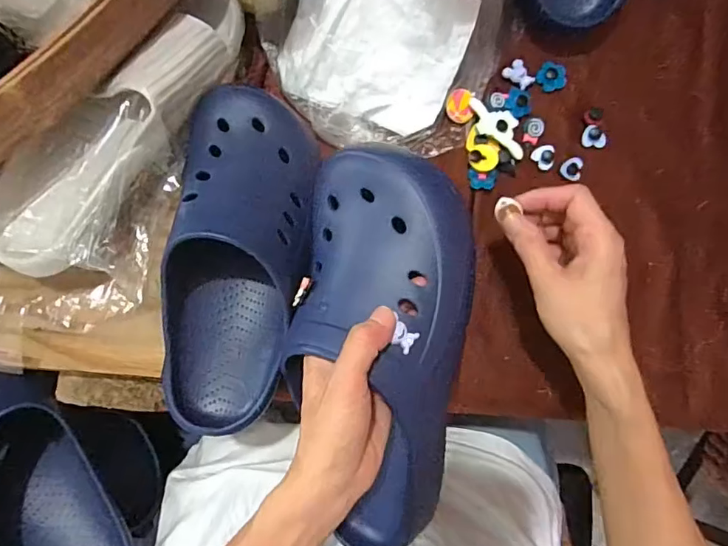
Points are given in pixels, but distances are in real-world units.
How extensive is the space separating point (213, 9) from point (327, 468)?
34.4cm

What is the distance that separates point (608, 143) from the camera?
440mm

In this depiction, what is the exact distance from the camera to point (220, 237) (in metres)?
0.342

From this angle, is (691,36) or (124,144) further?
(691,36)

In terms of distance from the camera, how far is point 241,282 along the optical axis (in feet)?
1.297

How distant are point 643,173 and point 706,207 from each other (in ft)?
0.203

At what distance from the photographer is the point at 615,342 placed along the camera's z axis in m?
0.316

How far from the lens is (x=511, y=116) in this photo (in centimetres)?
43.2

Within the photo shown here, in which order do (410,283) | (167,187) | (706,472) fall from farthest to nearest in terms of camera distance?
(706,472) → (167,187) → (410,283)

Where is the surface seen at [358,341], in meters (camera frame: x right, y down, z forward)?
(-0.003, 0.039, 0.285)

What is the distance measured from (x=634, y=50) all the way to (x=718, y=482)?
0.788 m

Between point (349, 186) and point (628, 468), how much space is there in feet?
0.868

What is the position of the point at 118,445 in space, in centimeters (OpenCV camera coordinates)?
(-34.9, 24.5, 71.9)

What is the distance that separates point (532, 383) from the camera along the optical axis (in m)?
0.414

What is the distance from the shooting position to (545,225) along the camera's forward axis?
1.220 ft

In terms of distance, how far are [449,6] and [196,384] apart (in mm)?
349

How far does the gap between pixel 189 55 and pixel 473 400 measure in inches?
13.54

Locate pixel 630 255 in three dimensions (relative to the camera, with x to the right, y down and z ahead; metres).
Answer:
(0.233, -0.015, 0.442)

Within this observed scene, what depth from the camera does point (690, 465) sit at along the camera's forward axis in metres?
0.931

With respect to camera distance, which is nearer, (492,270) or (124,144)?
(124,144)

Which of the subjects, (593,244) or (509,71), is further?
(509,71)

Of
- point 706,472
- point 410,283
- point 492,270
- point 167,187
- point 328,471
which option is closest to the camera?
point 328,471

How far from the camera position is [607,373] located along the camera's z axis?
12.50 inches
